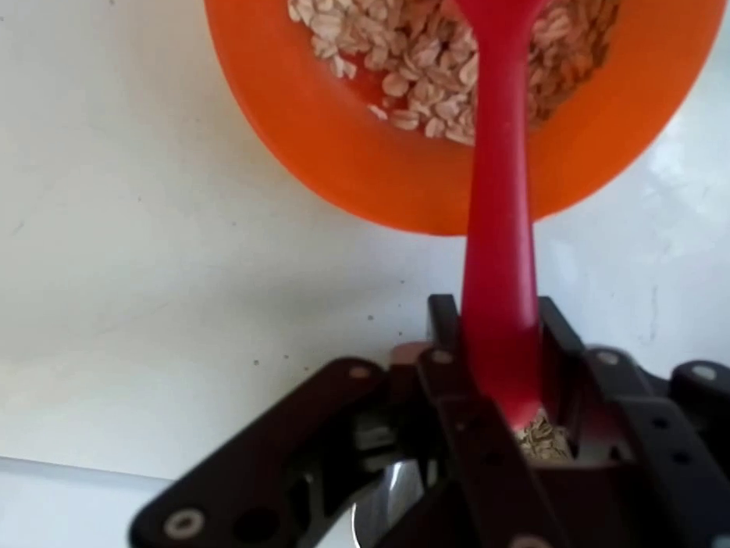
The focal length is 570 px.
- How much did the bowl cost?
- Can't tell from the photo.
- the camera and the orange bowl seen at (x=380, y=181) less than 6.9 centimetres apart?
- No
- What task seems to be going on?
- A robot gripper seems to be scooping or stirring oats with a utensil.
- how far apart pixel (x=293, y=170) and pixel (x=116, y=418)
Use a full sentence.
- The actual distance between pixel (x=293, y=170) and pixel (x=116, y=418) is close to 18.7 centimetres.
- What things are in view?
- Orange bowl, oats, red utensil, black gripper, white surface, shiny metallic object.
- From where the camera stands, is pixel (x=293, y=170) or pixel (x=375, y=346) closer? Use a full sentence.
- From the camera's viewpoint, the closer of pixel (x=293, y=170) and pixel (x=375, y=346) is pixel (x=293, y=170).
